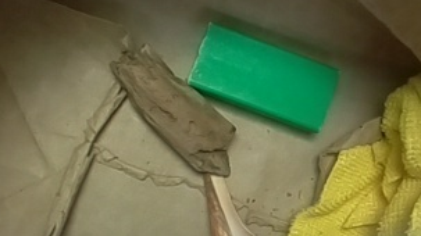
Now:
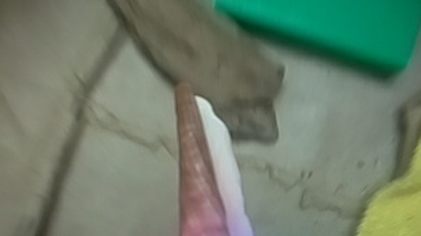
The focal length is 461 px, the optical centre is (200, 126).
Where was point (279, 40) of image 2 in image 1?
[234, 107]
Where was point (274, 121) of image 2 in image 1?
[227, 163]
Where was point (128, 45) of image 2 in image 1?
[127, 106]
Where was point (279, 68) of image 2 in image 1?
[232, 128]
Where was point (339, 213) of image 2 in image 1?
[273, 228]
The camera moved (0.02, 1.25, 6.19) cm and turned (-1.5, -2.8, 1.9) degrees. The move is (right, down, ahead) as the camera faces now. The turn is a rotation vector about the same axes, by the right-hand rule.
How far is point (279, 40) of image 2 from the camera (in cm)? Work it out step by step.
Same point in image 1: (234, 107)
Lens distortion: small
Without the rotation = (234, 107) rotated by (1.5, 2.8, -1.9) degrees = (256, 93)
Parallax in y = 93 − 40 = 53 px
Pixels from centre = 93 − 126 = -33 px
Depth = (focal length × move down − pixels from centre × move ahead) / parallax = (461 × 1.25 − (-33) × 6.19) / 53 = (576.25 − (-204.27)) / 53 = 780.52 / 53 = 14.7 cm
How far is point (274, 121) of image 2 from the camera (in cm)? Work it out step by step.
Same point in image 1: (227, 163)
Lens distortion: small
Without the rotation = (227, 163) rotated by (1.5, 2.8, -1.9) degrees = (251, 150)
Parallax in y = 150 − 121 = 29 px
Pixels from centre = 150 − 126 = 24 px
Depth = (focal length × move down − pixels from centre × move ahead) / parallax = (461 × 1.25 − 24 × 6.19) / 29 = (576.25 − 148.56) / 29 = 427.69 / 29 = 14.7 cm
